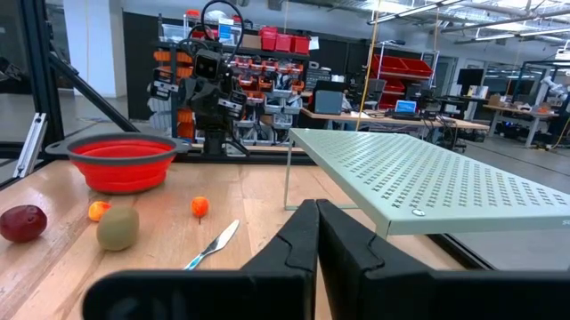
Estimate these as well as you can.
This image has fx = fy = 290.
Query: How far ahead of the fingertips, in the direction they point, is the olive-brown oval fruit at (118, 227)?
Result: About 0.214 metres.
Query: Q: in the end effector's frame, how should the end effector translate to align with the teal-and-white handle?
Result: 0.124 metres to the left, 0.195 metres down.
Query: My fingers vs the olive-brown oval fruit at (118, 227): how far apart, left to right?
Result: 0.227 metres to the left.
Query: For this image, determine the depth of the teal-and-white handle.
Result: About 0.376 metres.
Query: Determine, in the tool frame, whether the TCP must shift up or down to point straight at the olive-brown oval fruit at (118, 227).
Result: Down.
